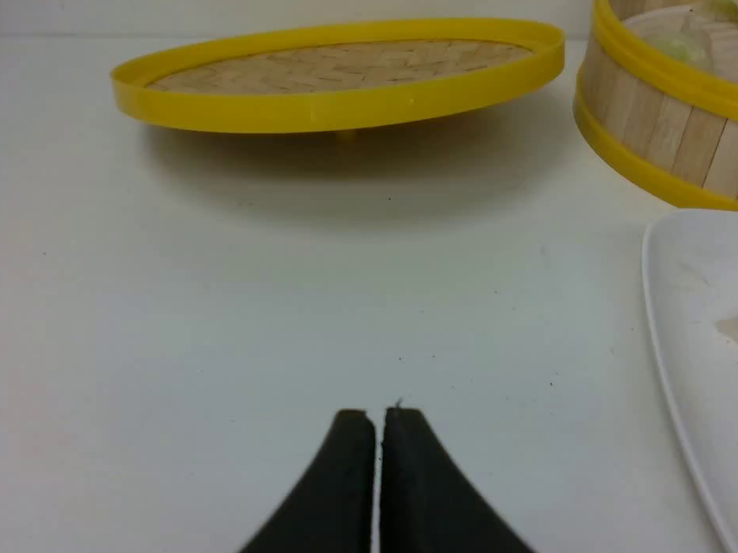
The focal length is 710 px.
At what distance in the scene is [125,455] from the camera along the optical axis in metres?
0.268

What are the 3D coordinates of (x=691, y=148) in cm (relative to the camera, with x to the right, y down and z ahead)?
(16.8, -6.7, 37.5)

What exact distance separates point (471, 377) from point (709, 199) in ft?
0.587

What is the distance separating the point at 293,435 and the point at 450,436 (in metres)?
0.061

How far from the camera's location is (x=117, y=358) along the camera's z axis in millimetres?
305

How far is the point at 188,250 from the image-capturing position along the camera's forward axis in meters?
0.361

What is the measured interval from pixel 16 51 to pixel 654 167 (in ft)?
1.503

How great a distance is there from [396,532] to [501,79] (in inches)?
11.11

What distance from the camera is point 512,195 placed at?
1.331 feet

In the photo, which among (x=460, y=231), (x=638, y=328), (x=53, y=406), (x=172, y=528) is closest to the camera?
(x=172, y=528)

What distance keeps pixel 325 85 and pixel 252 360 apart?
227mm

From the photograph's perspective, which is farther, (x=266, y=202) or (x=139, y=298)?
(x=266, y=202)

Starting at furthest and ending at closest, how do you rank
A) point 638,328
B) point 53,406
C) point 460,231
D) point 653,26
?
point 653,26 > point 460,231 > point 638,328 > point 53,406

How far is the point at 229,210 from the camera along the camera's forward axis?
1.272 feet

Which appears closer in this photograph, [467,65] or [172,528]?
[172,528]

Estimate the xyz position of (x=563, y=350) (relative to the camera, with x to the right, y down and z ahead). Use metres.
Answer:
(0.086, 0.033, 0.314)

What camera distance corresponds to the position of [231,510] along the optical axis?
0.252m

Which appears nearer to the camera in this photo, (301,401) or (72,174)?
(301,401)

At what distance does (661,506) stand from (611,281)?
0.124m

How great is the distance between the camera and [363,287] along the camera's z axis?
0.343 m

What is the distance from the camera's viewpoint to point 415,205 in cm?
39.7

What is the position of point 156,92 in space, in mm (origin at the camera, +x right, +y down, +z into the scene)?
(-99, -86, 332)

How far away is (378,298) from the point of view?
33.8 cm
